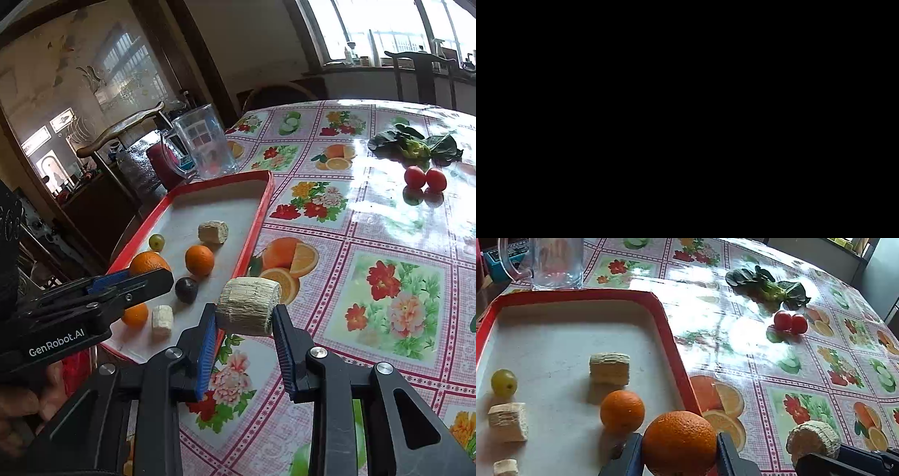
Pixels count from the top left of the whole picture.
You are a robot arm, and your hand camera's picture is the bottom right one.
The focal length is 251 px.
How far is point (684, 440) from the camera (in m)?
0.103
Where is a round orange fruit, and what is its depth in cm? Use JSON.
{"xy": [679, 446], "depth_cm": 10.2}
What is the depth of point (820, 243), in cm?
138.7
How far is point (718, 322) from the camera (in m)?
0.345
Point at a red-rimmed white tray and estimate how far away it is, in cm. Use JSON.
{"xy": [668, 335], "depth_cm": 25.9}
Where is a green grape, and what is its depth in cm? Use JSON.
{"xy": [504, 383], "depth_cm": 17.8}
